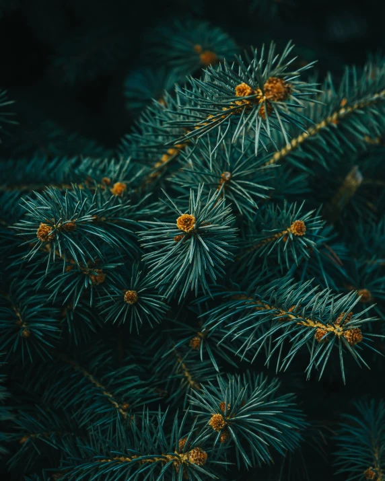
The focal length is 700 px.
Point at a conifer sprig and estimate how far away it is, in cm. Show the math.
Position in the image: (247, 97)
Edges: (170, 123), (316, 84)
Size in pixels = √((316 − 170)² + (123 − 84)²) = 151 px
Actual size ≈ 8.5 cm
Distance from the camera = focal length × actual size / size in pixels = 700 × 8.5 / 151 = 39.4 cm
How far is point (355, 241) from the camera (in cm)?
51.1
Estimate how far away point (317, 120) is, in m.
0.496
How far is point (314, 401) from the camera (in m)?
0.490
